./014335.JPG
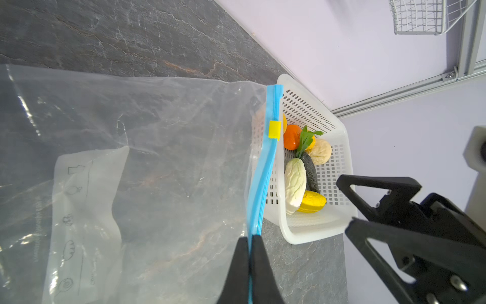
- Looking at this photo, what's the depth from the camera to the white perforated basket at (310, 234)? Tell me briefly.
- Maybe 279 mm.
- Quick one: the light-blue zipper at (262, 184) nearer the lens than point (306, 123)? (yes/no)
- Yes.
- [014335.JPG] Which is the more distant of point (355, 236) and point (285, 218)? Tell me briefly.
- My answer is point (285, 218).
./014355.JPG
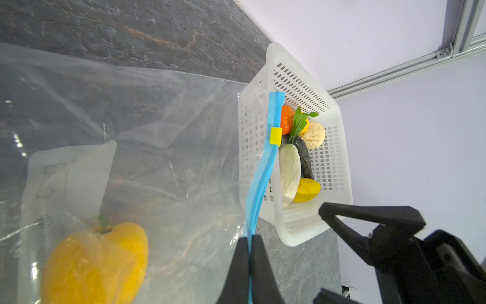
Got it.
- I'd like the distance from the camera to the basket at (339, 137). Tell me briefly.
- The camera is 469 mm from the basket at (339, 137).
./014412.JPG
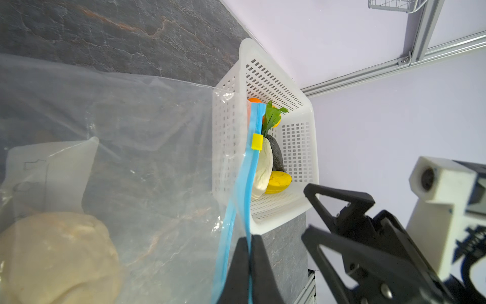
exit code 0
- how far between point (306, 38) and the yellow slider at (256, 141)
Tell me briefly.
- Estimated: 556 mm.
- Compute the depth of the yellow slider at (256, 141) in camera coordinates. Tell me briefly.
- Its depth is about 100 mm.
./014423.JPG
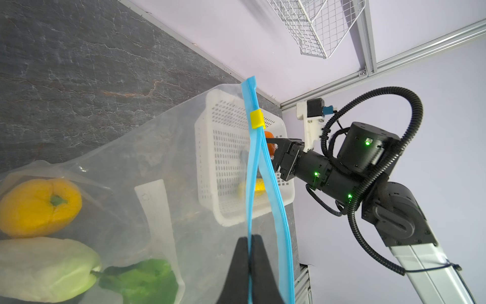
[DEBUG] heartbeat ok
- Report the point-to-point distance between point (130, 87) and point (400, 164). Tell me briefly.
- About 856 mm apart.
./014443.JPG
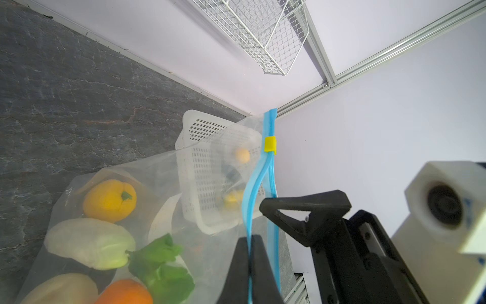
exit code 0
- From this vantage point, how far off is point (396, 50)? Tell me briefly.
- I'd estimate 654 mm.
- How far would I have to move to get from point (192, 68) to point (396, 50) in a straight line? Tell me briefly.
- I get 765 mm.
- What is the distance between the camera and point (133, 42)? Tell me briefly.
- I'd say 450 mm.
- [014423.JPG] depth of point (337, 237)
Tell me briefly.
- Somewhere near 720 mm.
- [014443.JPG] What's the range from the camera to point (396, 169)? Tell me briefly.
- Depth: 635 mm.
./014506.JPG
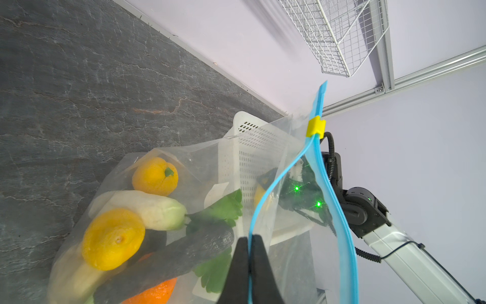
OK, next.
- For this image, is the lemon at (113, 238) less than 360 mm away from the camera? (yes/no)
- Yes.
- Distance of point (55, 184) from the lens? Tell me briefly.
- Depth: 220 mm.
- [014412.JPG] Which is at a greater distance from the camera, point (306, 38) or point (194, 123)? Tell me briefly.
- Point (306, 38) is further.
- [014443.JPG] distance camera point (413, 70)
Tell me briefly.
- Roughly 635 mm from the viewpoint.
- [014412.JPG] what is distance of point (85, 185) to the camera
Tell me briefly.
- Looks like 172 mm.
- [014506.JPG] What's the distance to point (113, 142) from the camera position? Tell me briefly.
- Estimated at 276 mm.
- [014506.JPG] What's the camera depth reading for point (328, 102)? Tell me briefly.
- I'd say 784 mm.
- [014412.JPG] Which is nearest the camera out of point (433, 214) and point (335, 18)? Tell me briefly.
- Point (433, 214), it seems.
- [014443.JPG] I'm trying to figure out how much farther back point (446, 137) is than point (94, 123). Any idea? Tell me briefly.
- Looks like 236 mm.
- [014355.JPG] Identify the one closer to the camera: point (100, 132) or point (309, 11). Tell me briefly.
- Point (100, 132) is closest.
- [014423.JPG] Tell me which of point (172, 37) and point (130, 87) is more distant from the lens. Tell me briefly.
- Point (172, 37) is further away.
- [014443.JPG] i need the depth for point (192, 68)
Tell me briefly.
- I'd estimate 563 mm.
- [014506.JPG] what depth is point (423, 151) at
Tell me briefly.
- Looks like 602 mm.
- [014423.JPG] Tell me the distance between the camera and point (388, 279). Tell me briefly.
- Somewhere near 611 mm.
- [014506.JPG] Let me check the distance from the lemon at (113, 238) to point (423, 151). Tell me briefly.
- The distance is about 877 mm.
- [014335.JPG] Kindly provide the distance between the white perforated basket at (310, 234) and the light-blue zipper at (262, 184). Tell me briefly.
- ~224 mm
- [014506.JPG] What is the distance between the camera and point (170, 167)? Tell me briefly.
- Depth: 285 mm.
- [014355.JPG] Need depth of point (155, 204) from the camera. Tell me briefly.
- Looks like 200 mm.
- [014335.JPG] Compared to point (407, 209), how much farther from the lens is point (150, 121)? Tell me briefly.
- 47 mm, approximately.
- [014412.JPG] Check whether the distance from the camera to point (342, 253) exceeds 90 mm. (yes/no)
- Yes.
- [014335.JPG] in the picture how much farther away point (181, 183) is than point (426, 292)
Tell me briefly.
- Estimated 128 mm.
